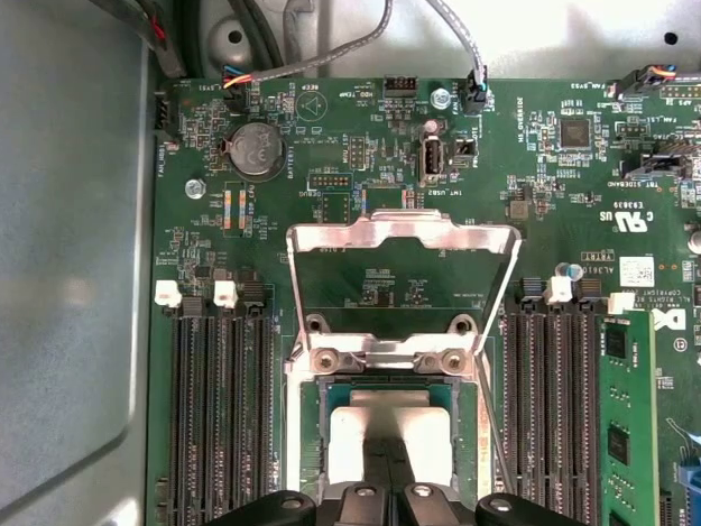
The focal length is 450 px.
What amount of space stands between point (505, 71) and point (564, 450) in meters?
0.152

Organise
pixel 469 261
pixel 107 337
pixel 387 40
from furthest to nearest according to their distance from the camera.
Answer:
pixel 387 40
pixel 469 261
pixel 107 337

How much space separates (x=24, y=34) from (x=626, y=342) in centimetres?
19.3

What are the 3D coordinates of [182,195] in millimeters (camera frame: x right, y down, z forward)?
(-65, -26, 171)

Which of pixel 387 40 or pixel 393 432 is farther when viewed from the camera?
pixel 387 40

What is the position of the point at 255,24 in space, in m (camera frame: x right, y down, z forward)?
(-0.040, -0.101, 0.188)

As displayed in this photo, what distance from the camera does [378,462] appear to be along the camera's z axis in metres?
0.135

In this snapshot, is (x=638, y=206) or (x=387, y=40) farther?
(x=387, y=40)

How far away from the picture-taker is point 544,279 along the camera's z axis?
0.166m

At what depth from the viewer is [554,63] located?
0.186m

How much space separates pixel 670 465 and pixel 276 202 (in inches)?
6.98

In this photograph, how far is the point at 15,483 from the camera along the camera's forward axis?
0.105 m

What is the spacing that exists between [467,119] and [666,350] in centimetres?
11.5

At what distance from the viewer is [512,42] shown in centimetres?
18.7

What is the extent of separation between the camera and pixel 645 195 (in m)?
0.168

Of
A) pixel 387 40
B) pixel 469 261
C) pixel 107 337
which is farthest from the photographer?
pixel 387 40

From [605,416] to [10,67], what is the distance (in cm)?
20.5

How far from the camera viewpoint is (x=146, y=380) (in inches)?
6.51

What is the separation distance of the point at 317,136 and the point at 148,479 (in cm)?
14.4

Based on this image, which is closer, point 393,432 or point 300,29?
point 393,432

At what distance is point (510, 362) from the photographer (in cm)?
16.2

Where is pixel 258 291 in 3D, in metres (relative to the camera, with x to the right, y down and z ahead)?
(-0.032, 0.010, 0.153)

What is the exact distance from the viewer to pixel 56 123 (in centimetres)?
12.1
